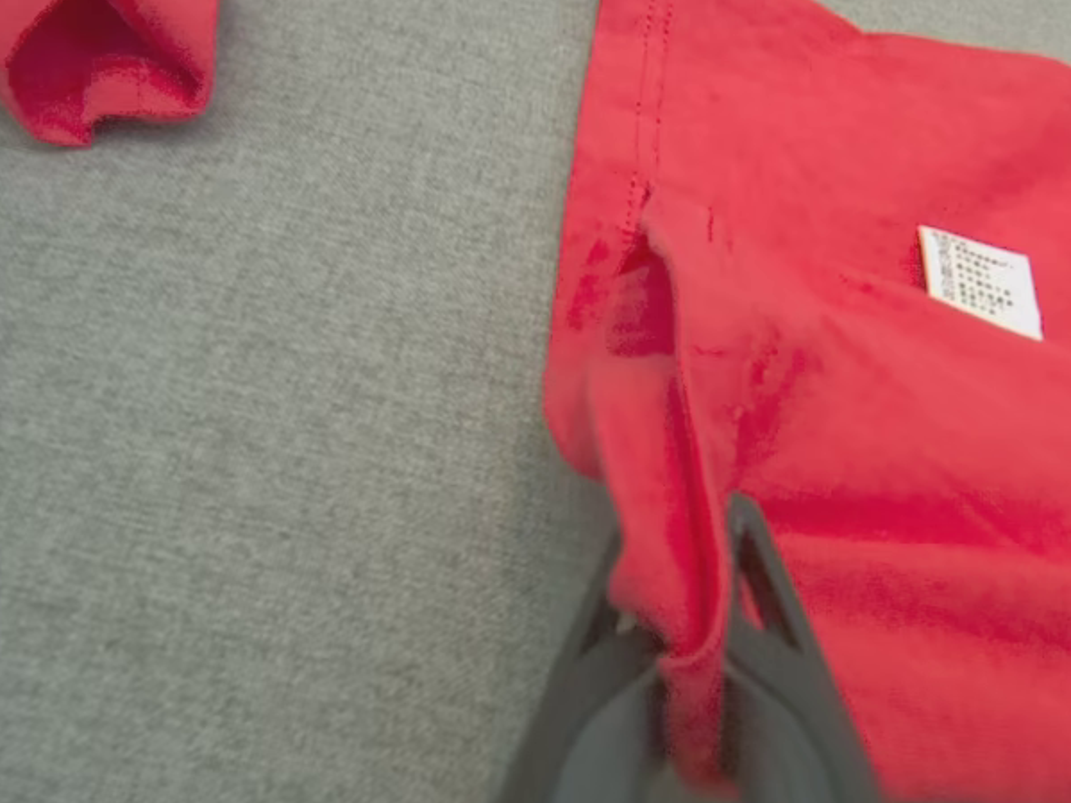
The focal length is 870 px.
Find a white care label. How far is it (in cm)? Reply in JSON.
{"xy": [977, 274], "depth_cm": 18.8}
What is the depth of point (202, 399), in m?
0.133
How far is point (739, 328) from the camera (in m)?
0.122
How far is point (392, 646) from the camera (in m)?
0.122
